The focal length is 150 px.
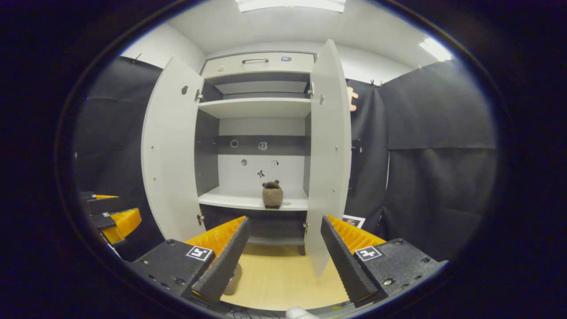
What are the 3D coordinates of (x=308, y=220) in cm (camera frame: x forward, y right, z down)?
(50.1, 9.2, 25.4)

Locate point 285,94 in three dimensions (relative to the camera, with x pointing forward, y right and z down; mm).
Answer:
(729, 7, -450)

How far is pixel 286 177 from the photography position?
792 mm

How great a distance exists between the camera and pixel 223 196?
0.573 m

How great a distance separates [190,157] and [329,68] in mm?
565

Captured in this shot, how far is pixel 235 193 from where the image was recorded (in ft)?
2.101

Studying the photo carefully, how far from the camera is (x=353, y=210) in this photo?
104.0cm

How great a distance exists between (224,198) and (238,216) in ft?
0.851

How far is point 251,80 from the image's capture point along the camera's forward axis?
1.774 feet

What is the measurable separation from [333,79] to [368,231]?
4.698 feet

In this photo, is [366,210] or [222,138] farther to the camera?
[366,210]

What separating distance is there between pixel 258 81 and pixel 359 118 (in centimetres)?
87.2

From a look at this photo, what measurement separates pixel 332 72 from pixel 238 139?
2.070ft

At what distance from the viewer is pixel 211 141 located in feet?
2.117

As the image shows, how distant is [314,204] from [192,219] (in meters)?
0.471

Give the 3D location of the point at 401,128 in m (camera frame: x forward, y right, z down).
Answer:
(0.779, 0.916, -0.306)

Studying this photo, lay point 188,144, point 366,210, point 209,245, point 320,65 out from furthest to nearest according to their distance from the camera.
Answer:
point 366,210 > point 188,144 > point 320,65 > point 209,245

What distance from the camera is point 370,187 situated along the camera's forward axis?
101.3 cm

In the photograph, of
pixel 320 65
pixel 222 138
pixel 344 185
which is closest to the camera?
pixel 344 185

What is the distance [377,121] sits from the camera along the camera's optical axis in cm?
97.3

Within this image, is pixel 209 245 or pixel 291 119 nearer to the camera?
pixel 209 245

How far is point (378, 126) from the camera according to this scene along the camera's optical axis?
0.973m

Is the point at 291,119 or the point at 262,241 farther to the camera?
the point at 291,119
